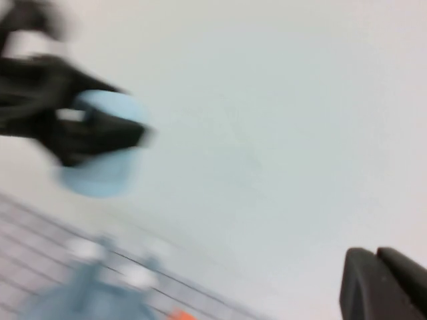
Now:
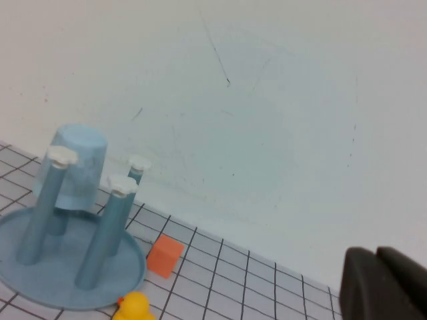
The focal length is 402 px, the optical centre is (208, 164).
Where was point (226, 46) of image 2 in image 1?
[249, 132]
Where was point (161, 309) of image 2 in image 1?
out of view
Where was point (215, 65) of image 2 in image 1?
[239, 149]
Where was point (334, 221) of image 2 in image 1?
hidden
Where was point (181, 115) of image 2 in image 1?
[207, 193]
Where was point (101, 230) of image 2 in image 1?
out of view
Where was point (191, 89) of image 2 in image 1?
[217, 170]
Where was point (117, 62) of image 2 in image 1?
[149, 145]
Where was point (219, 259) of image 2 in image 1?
out of view
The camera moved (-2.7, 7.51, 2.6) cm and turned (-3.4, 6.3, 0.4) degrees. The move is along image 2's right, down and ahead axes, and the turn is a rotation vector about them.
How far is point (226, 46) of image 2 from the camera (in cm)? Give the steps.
Same point in image 1: (249, 132)
Lens distortion: small
Corrected for the turn = (249, 132) rotated by (3.4, -6.3, -0.4) degrees = (204, 108)
Disparity in y = 108 - 46 = 62 px
Pixels from centre = 108 - 164 = -56 px
Depth = (focal length · move down - pixels from centre · move ahead) / disparity = (402 · 7.51 - (-56) · 2.6) / 62 = (3019.02 - (-145.6)) / 62 = 3164.62 / 62 = 51.0 cm
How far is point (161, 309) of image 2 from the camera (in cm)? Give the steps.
Same point in image 1: out of view, so can't triangulate
Depth ≈ 42.5 cm
